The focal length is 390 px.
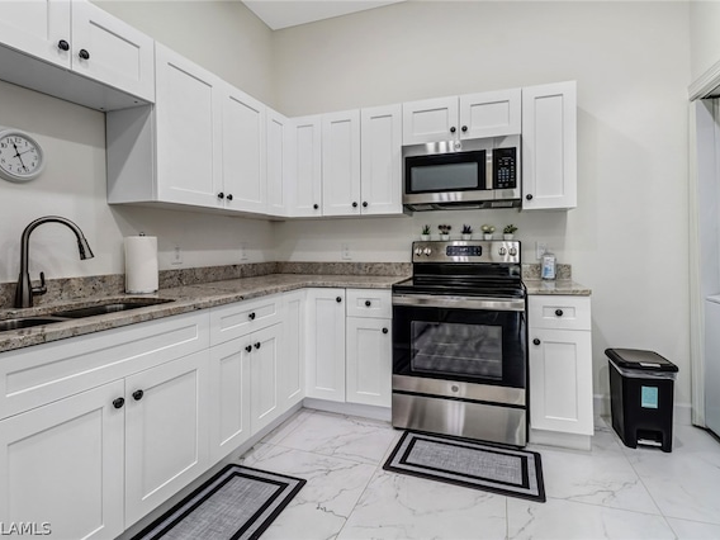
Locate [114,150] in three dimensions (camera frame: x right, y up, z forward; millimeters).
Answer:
(-1277, 625, 2055)

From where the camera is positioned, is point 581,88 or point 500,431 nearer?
point 500,431

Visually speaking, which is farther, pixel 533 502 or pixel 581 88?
pixel 581 88

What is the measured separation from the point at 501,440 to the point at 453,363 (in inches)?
20.0

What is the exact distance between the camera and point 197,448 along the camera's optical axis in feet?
5.91

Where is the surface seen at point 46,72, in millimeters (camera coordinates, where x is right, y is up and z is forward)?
(-1271, 800, 1604)

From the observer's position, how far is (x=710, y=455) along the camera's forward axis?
211 cm

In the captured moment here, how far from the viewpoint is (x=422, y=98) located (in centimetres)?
311

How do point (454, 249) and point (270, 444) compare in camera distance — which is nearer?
point (270, 444)

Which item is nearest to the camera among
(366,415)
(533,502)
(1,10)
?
(1,10)

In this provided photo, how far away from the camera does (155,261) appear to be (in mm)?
2152

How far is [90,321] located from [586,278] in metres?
2.88

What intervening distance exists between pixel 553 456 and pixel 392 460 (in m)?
0.90

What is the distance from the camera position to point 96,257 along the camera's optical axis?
203cm

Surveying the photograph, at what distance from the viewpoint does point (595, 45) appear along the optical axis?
2681mm

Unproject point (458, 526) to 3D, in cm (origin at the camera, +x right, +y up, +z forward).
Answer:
(41, -107, 162)

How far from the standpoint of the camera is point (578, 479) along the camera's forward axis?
6.33ft

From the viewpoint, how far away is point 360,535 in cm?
158

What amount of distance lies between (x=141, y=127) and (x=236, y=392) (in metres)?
1.44

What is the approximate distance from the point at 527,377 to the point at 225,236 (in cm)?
229

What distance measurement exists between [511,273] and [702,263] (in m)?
1.13

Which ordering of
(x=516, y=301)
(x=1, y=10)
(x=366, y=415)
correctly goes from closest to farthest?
(x=1, y=10)
(x=516, y=301)
(x=366, y=415)

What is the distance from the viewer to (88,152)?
1996 mm
